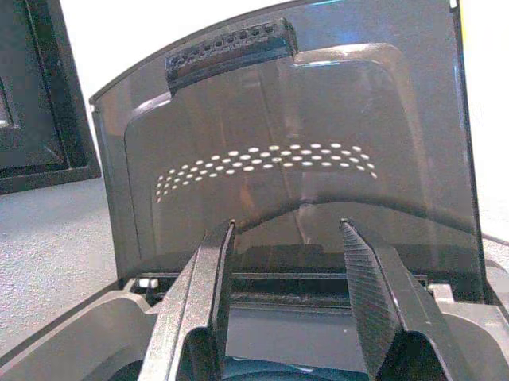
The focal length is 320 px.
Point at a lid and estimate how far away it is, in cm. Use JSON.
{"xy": [297, 117], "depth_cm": 32.5}
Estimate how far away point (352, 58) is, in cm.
29.4
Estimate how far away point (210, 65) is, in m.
0.349
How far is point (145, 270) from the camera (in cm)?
42.9
